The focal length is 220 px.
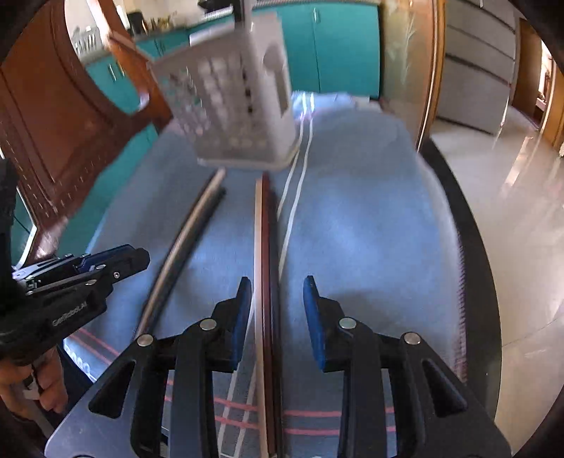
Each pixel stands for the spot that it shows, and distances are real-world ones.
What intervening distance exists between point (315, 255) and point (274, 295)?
0.04 m

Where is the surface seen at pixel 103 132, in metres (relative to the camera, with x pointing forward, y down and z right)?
(0.209, -0.136, -0.248)

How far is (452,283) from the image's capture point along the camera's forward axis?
0.387 ft

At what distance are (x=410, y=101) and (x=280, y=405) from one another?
1.14 meters

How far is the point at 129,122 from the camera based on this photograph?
0.25 metres

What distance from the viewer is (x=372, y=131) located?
21.7 cm

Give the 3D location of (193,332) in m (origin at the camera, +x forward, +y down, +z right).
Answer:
(0.072, 0.040, -0.033)

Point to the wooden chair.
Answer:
(67, 116)

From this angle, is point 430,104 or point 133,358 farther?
point 430,104

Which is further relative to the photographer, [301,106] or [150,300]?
[301,106]

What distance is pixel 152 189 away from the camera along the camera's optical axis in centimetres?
25.5

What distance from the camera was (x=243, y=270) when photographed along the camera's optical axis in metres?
0.17

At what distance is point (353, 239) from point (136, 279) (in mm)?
202

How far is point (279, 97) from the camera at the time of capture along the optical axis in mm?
181

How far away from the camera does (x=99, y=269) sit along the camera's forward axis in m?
0.10

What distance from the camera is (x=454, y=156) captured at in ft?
2.81

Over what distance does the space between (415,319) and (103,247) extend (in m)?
0.32

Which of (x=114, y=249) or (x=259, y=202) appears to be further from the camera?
(x=259, y=202)
